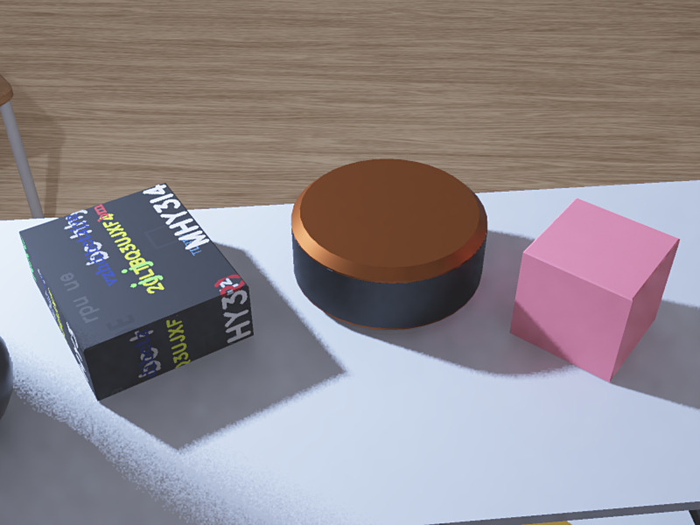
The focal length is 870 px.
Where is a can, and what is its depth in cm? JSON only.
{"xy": [388, 243], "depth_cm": 35.5}
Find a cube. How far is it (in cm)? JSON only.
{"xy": [591, 287], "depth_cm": 32.3}
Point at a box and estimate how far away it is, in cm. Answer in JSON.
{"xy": [136, 288], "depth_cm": 34.3}
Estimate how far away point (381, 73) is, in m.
2.960
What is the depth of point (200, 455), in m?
0.317
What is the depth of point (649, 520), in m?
0.558
